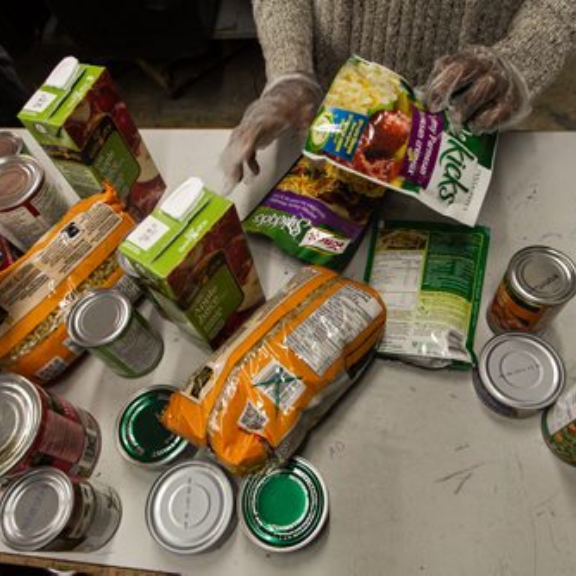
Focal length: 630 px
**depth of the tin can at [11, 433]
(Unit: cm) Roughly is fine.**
52 centimeters, roughly.

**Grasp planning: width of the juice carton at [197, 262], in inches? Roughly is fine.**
Maybe 4 inches.

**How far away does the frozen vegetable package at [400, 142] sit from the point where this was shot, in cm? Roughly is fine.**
Close to 61 centimeters.

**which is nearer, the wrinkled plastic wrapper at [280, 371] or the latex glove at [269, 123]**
It's the wrinkled plastic wrapper.

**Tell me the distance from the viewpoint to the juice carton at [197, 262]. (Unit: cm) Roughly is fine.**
That's 53 centimeters.

